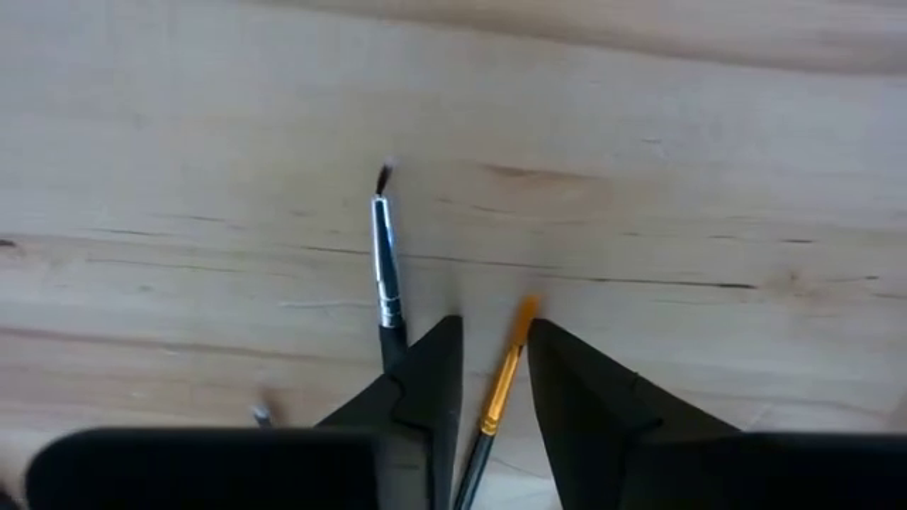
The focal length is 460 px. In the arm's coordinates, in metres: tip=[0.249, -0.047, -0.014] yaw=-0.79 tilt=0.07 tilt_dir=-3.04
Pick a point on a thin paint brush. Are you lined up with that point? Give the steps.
Thin paint brush: pixel (499, 383)
Spot straight below the gripper: (497, 332)
Error right in the image ~ 0.001 m
Error up in the image ~ -0.015 m
Image right, in the arm's axes = (cos(yaw), sin(yaw)) = (cos(-0.79), sin(-0.79)) = (0.704, -0.710)
Image up, in the arm's axes = (-sin(yaw), cos(yaw)) = (0.710, 0.704)
Move = error right * image right + error up * image up = 0.001 * (0.704, -0.710) + (-0.015) * (0.710, 0.704) = (-0.010, -0.011) m
New position = tip + move = (0.249, -0.047) + (-0.010, -0.011) = (0.239, -0.058) m
Distance to move = sqrt((-0.010)**2 + (-0.011)**2) = 0.015 m
Lined up (within 0.02 m)? 0.015 < 0.02, so yes
